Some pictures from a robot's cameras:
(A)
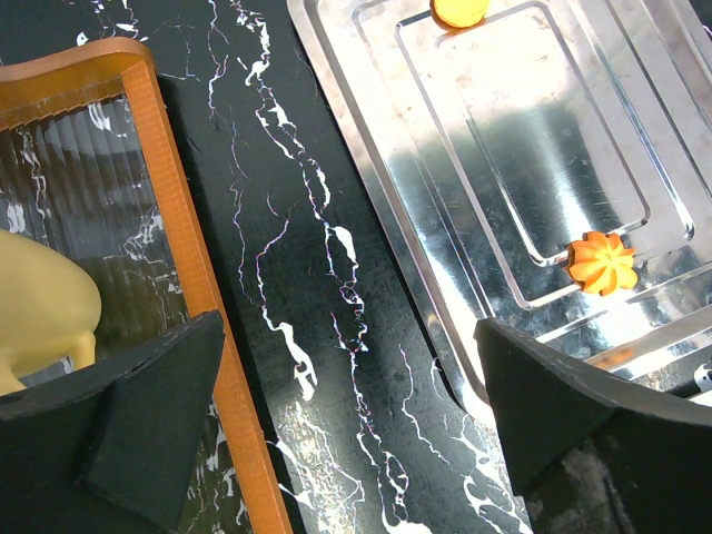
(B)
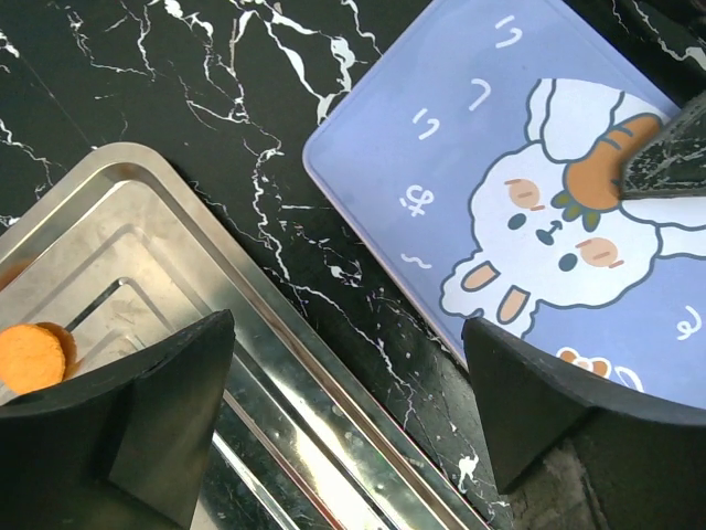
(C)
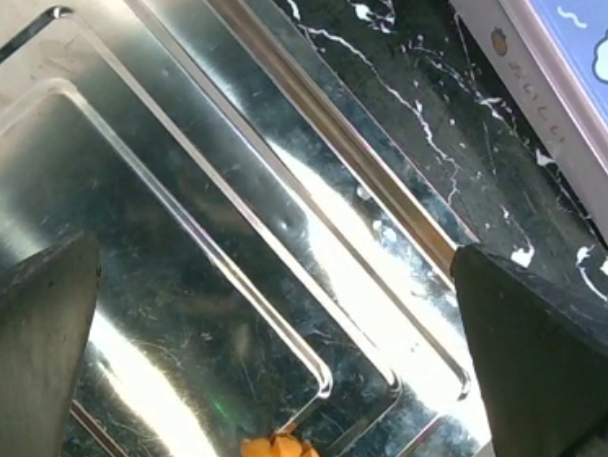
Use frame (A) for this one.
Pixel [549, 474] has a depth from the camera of 9.7 cm.
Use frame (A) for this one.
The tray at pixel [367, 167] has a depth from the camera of 29.2 cm.
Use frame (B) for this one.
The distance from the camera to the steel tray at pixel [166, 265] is 25.6 cm.
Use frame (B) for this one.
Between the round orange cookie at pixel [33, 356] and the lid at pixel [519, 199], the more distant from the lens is the round orange cookie.
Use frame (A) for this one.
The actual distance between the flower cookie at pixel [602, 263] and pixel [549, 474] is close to 21.7 cm.
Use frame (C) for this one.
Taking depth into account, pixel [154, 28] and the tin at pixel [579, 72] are 17.0 cm apart.
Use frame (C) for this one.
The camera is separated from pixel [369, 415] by 28.5 cm.
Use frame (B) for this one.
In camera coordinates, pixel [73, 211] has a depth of 25.8 cm.
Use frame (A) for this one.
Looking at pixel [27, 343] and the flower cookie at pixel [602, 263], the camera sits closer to pixel [27, 343].
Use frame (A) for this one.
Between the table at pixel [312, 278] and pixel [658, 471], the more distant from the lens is the table at pixel [312, 278].
